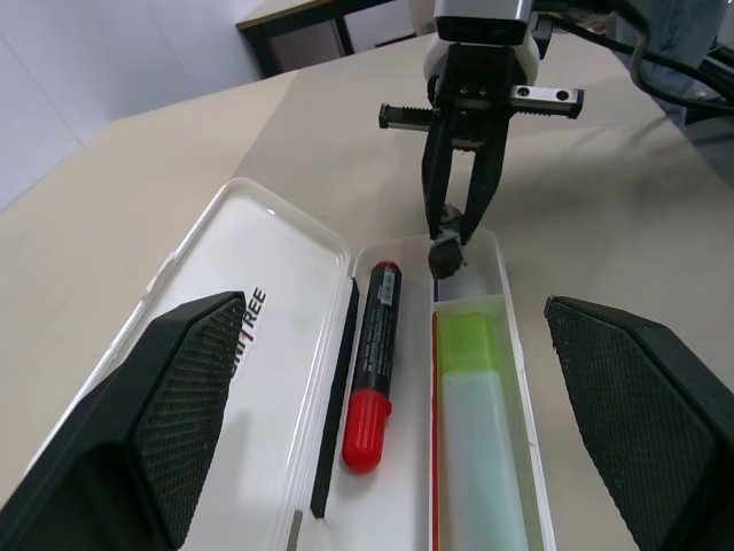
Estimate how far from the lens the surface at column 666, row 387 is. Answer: approximately 6.4 cm
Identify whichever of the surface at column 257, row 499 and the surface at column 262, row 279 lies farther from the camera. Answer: the surface at column 262, row 279
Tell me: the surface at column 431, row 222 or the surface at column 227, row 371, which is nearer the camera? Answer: the surface at column 227, row 371
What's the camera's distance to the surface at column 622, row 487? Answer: approximately 7.4 cm
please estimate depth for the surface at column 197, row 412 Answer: approximately 7.5 cm
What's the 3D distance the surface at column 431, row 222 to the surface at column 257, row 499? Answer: approximately 15.5 cm
